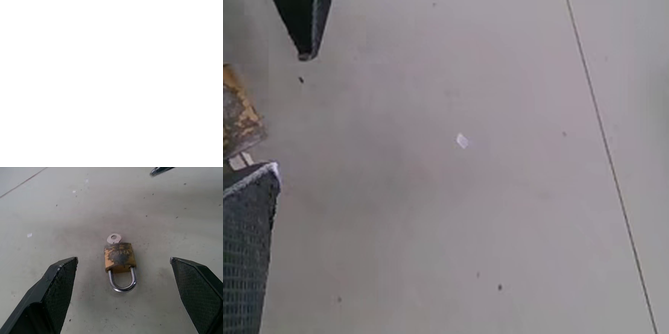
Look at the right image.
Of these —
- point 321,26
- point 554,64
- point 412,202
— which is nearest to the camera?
point 321,26

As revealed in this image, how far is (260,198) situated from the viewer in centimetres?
9.2

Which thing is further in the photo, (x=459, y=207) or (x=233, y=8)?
(x=459, y=207)

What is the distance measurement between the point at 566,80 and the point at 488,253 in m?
0.114

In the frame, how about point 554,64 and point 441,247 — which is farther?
point 554,64

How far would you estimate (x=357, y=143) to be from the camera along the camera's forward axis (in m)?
0.201

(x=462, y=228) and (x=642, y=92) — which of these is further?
(x=642, y=92)

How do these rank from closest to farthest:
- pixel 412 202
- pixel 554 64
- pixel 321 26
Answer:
1. pixel 321 26
2. pixel 412 202
3. pixel 554 64

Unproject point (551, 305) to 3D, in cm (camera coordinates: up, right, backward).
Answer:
(-5.6, 4.2, -24.9)

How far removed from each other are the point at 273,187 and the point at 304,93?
0.096 m

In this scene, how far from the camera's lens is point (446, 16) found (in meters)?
0.253

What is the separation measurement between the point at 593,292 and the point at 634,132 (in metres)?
0.104

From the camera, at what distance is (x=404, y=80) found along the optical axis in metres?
0.226

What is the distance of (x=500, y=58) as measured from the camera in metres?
0.272

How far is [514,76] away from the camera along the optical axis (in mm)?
275

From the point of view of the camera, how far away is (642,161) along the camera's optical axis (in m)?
0.332

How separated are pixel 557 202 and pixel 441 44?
0.287 feet

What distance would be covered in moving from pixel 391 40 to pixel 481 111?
0.051m

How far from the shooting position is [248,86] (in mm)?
176

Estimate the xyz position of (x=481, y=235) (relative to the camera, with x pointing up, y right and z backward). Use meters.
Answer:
(-0.026, 0.013, -0.231)

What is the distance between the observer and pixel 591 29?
33.4 centimetres

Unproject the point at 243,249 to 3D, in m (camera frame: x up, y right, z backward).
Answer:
(-0.011, -0.028, -0.082)

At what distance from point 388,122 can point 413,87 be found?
0.073ft
